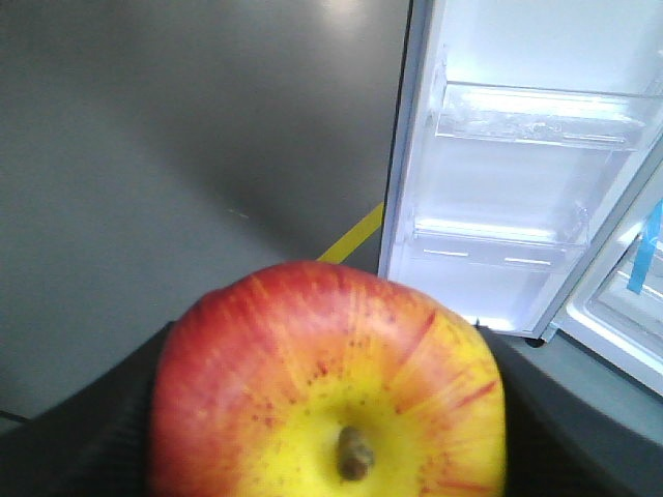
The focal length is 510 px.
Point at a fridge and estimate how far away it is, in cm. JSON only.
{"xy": [523, 209], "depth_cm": 86.6}
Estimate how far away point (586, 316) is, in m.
1.180
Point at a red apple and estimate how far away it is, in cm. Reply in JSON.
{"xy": [314, 378], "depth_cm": 8.9}
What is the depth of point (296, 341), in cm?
9.0
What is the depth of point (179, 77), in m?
1.942
